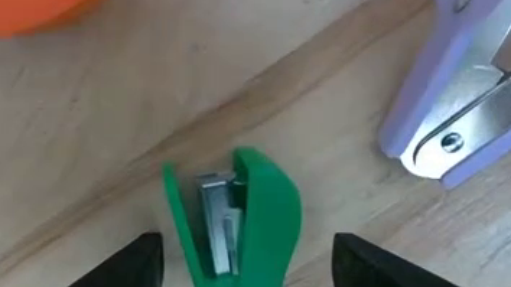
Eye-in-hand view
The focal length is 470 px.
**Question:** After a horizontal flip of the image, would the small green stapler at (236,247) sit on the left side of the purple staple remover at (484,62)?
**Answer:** no

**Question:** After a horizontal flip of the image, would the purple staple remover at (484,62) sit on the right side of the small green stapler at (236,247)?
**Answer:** no

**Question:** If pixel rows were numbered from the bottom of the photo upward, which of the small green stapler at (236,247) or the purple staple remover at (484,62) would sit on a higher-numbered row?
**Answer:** the purple staple remover

